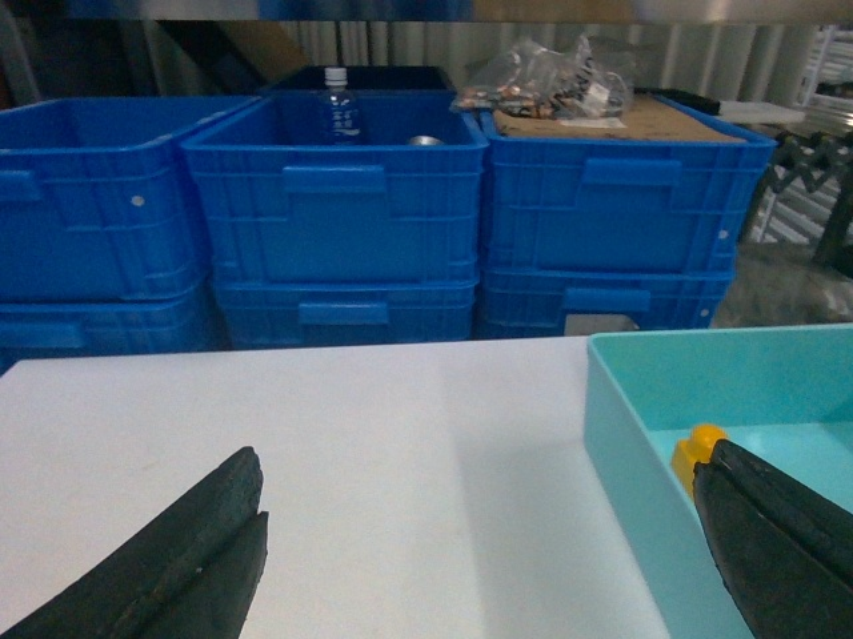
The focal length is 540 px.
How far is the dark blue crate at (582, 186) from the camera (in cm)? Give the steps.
Real span ≈ 30.8 cm
Opposite edges: (487, 186), (755, 186)
Apparent span = 755 - 487 = 268 px
Distance from the camera = focal length * real span / apparent span = 540 * 30.8 / 268 = 62.1 cm
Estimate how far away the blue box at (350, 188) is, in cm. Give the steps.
Real span ≈ 29.3 cm
Opposite edges: (200, 188), (479, 188)
Apparent span = 479 - 200 = 279 px
Distance from the camera = focal length * real span / apparent span = 540 * 29.3 / 279 = 56.7 cm
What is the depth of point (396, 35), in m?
1.86
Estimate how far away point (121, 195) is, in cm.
51.7
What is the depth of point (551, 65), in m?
0.77
